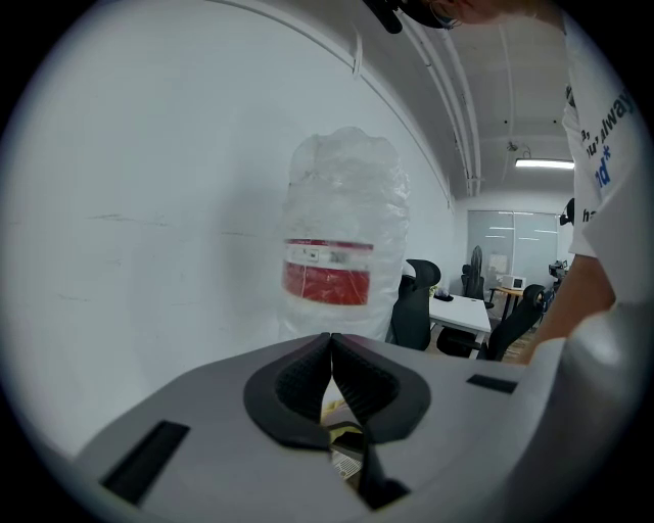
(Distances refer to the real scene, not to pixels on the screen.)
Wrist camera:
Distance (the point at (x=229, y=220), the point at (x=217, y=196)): 2.2 inches.
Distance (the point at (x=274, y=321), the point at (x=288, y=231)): 10.0 inches.
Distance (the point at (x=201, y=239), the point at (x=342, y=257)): 11.1 inches.
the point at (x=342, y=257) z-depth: 8.5 inches.
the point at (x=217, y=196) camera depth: 10.6 inches.
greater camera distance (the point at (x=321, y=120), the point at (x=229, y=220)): The point at (x=321, y=120).
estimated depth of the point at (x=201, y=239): 10.2 inches.
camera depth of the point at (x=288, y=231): 9.8 inches.
